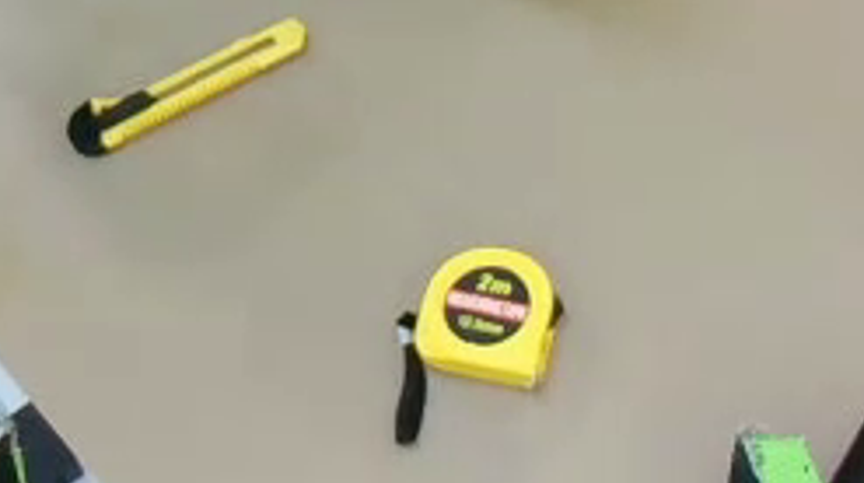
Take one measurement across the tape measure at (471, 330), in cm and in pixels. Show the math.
Physical span ≈ 7.6 cm
Endpoints: (403, 363), (555, 291)
Span in the image = sqrt((555 - 403)^2 + (363 - 291)^2) = 168 px
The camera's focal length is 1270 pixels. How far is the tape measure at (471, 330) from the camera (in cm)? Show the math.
Distance from the camera = focal length * physical span / span in the image = 1270 * 7.6 / 168 = 57.5 cm
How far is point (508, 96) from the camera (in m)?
0.639
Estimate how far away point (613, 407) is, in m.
0.526
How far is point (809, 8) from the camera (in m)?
0.614
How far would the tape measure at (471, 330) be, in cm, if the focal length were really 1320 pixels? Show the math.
Distance from the camera = focal length * physical span / span in the image = 1320 * 7.6 / 168 = 59.7 cm
